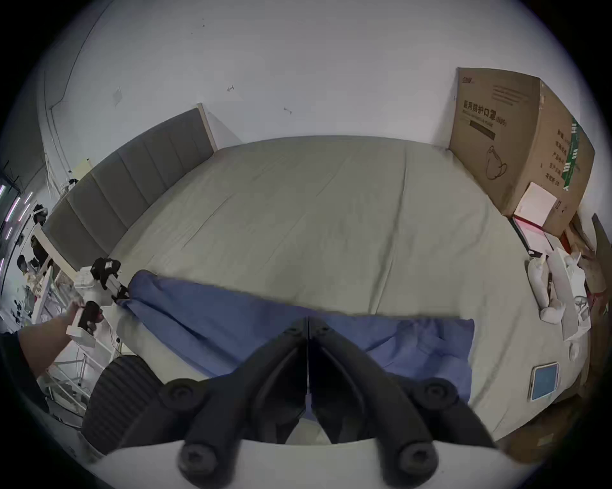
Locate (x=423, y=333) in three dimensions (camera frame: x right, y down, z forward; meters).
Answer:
(0.174, 0.132, 0.211)

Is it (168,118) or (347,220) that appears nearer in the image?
(347,220)

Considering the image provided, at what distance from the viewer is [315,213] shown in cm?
42.9

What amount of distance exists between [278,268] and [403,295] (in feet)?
0.746

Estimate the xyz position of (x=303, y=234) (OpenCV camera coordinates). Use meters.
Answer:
(-0.005, -0.020, 0.385)

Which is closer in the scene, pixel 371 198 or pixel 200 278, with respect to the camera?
pixel 200 278

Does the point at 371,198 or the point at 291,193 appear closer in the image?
the point at 371,198

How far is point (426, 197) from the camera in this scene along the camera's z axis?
426mm

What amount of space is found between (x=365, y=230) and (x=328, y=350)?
32.9 cm

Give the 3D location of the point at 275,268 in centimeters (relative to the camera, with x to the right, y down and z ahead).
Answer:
(-5.7, 4.5, 33.7)

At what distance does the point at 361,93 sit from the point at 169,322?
114.2cm

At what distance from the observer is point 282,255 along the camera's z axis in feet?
1.167

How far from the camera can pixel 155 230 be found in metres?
0.510

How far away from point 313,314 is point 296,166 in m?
0.537

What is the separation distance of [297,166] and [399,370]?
0.661 metres

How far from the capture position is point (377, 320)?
9.57 inches

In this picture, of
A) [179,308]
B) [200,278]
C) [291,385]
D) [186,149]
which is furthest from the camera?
[186,149]

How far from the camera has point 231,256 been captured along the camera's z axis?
0.372 meters

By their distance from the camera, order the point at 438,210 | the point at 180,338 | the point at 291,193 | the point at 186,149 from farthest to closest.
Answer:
the point at 186,149
the point at 291,193
the point at 438,210
the point at 180,338

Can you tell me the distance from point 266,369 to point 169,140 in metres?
1.167

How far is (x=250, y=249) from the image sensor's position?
0.377 metres

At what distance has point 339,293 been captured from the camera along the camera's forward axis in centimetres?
28.6

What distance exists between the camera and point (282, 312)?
271 mm
